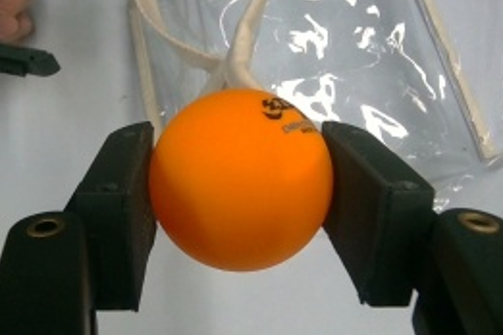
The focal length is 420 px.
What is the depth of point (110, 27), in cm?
36.5
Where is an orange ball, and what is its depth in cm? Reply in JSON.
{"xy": [239, 172], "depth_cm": 8.9}
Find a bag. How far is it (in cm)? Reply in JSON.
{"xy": [399, 31], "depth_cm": 34.0}
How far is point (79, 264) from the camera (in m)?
0.07
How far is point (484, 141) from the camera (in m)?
0.31
